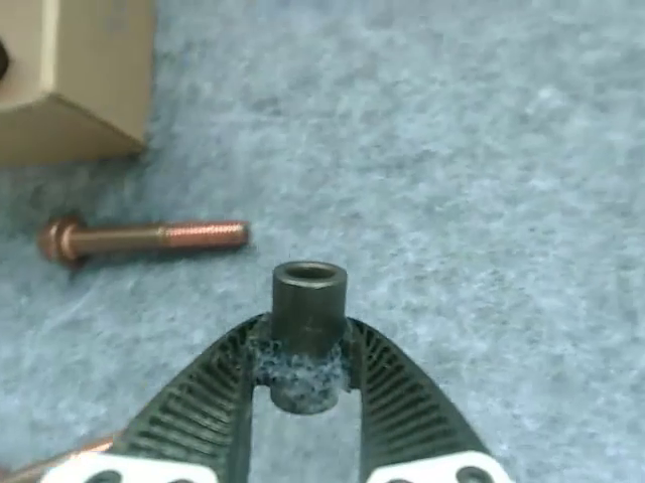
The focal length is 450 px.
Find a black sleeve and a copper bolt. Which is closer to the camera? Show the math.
Black sleeve: pixel (307, 302), depth ≈ 10.2 cm
Copper bolt: pixel (152, 237), depth ≈ 16.2 cm
Compare the depths: 10.2 < 16.2
Closer to the camera: black sleeve
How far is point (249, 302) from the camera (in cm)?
16.1
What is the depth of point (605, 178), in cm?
14.6
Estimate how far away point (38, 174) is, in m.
0.18
